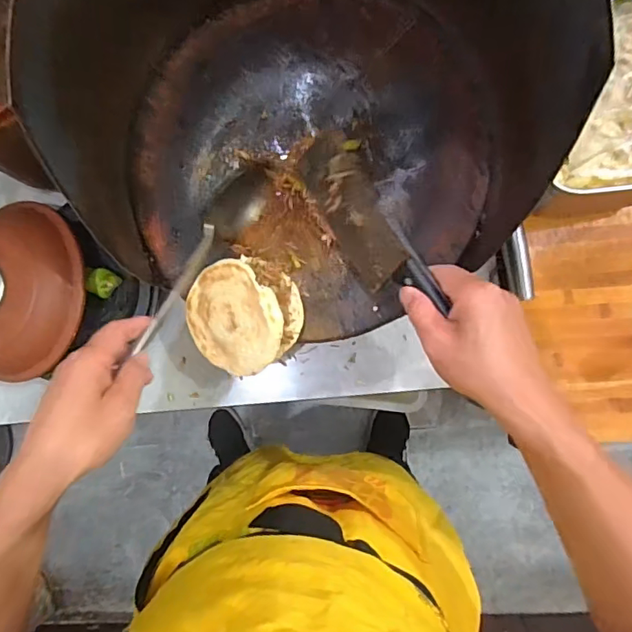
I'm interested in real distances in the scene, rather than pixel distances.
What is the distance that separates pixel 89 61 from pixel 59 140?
0.080 metres

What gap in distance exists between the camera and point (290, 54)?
0.512 meters

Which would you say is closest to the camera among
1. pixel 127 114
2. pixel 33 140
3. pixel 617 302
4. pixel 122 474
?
pixel 33 140

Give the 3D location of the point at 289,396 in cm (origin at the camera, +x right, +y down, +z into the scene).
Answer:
(-3.3, 9.3, 59.5)

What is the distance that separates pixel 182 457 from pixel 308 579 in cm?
107.2

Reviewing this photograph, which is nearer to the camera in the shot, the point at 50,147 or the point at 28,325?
the point at 50,147

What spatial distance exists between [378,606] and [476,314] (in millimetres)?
219

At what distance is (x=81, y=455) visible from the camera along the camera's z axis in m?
0.329

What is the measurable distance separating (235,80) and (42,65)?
211 millimetres

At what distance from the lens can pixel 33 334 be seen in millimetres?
520

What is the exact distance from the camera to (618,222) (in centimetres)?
57.2

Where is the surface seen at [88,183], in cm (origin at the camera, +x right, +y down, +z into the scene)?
(-19.9, -11.6, 42.1)

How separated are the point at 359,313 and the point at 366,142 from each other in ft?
0.571

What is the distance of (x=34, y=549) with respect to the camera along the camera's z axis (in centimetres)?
32.8

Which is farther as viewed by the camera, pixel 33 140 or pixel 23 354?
pixel 23 354

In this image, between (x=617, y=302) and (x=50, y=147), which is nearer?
(x=50, y=147)

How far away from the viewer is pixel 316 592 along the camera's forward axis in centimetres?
33.7

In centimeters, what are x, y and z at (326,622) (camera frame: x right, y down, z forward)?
(0.5, 17.4, 29.4)

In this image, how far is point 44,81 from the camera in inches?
13.80

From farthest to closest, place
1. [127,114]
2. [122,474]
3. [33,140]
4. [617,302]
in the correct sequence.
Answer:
1. [122,474]
2. [617,302]
3. [127,114]
4. [33,140]

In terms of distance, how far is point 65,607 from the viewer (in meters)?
1.309

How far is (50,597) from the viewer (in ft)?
4.201

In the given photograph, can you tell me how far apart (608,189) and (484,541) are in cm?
100.4
